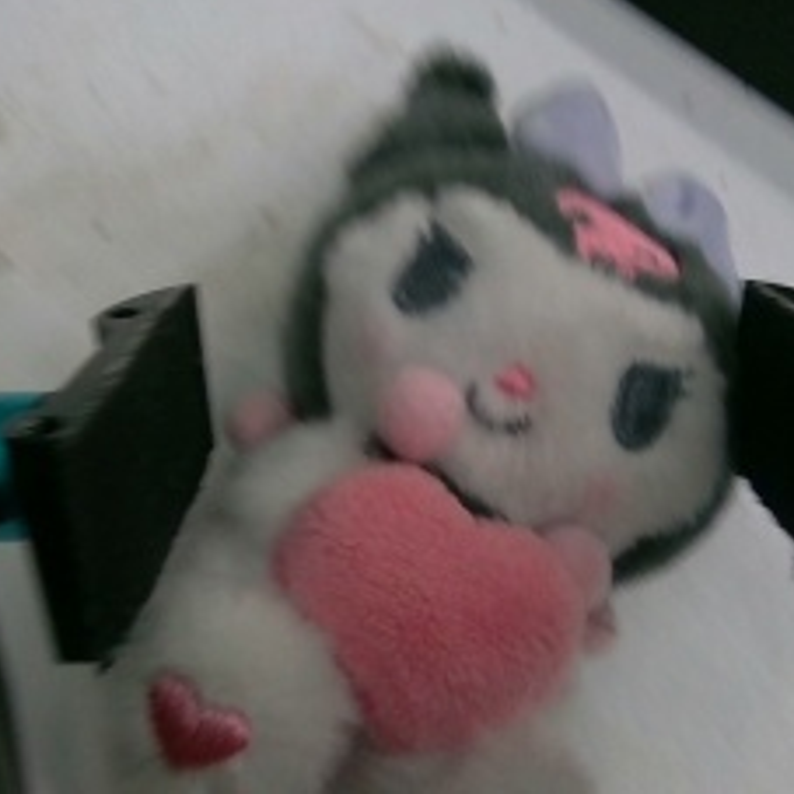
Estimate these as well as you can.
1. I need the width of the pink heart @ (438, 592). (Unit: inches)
Somewhere near 0.9in.
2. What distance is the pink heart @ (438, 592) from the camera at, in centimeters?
Approximately 7.6cm.
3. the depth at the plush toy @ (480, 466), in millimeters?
77mm or so.
